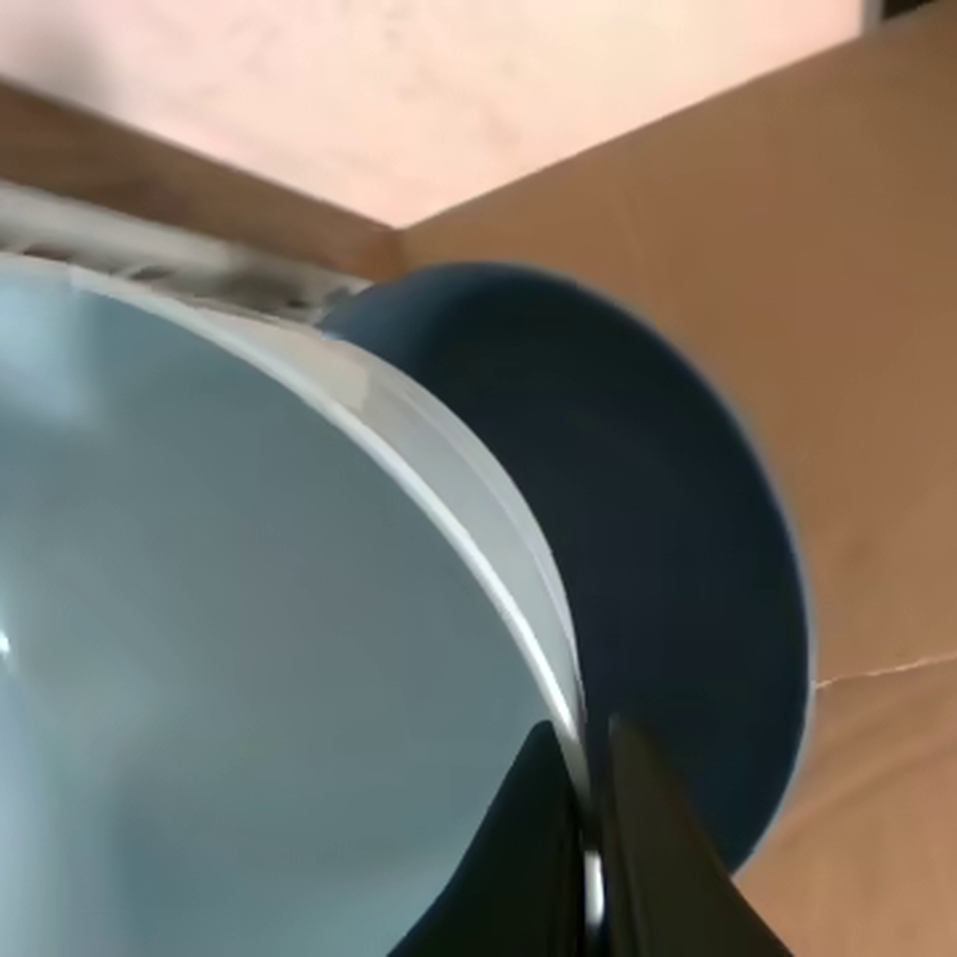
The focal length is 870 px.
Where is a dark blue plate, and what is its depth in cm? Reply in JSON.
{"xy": [604, 424], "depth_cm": 25.2}
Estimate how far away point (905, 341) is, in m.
0.549
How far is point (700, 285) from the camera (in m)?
0.590
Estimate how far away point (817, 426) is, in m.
0.573
